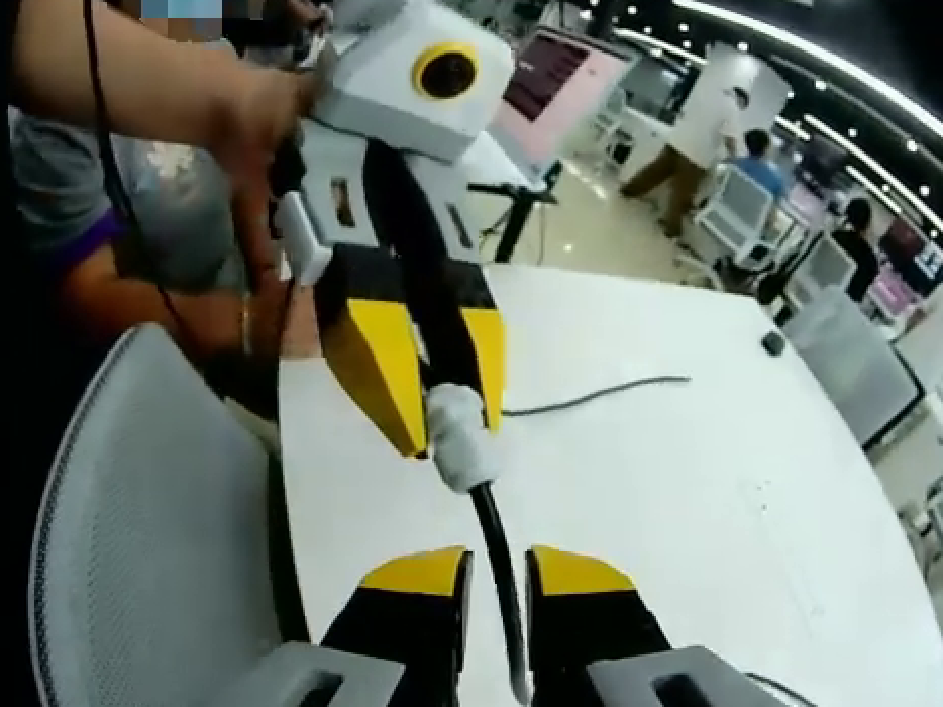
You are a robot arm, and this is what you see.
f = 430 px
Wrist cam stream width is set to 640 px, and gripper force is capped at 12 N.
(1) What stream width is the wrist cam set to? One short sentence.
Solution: The wrist cam stream width is set to 640 px.
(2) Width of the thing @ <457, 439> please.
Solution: Approximately 1.7 centimetres.
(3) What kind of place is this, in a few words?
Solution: A busy indoor office or lab
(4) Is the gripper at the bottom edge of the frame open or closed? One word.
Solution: Open
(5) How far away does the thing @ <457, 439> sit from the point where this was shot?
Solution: Approximately 12.4 centimetres.
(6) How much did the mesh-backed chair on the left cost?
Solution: Can't tell the chair's price from a photo.
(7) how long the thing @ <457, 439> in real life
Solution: Approximately 3.3 centimetres.
